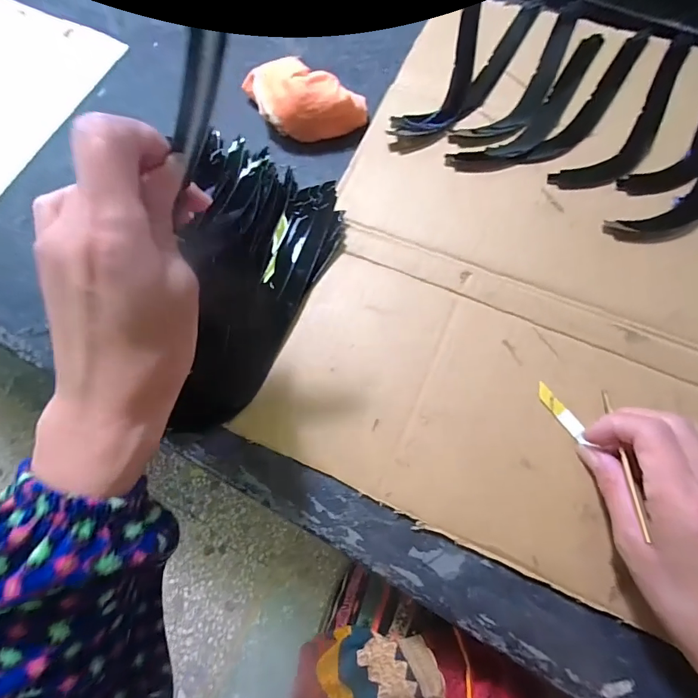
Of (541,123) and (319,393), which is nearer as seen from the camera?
(319,393)

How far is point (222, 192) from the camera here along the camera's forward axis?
1.130ft

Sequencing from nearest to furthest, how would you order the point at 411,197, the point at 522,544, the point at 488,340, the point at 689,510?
the point at 689,510 → the point at 522,544 → the point at 488,340 → the point at 411,197

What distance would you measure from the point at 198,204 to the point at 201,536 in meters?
1.033

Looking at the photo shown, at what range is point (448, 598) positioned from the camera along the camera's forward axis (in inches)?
10.83

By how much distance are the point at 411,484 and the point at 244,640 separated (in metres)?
0.964

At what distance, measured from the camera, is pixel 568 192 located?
0.337 m

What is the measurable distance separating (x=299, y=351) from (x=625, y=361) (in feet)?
0.773

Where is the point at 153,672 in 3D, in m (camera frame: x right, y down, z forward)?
(-0.125, 0.206, 0.263)

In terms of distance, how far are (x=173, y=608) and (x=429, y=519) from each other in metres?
1.006

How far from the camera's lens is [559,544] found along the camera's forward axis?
26.9 cm

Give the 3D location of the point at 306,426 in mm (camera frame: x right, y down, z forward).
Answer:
(-31, 57, 305)

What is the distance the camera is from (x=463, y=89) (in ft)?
1.238

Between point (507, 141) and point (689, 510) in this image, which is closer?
point (689, 510)

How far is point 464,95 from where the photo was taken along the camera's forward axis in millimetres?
375

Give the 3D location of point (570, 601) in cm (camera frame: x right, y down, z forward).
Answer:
(14.2, 16.2, 26.5)

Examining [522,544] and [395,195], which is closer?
[522,544]

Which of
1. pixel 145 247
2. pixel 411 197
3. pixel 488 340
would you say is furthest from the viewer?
pixel 411 197

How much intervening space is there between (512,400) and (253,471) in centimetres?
19.6

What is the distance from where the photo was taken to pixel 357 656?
14.45 inches

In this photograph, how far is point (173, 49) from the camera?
43.9 cm

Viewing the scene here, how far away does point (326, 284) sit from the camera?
0.331m

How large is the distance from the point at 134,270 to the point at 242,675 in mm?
1155
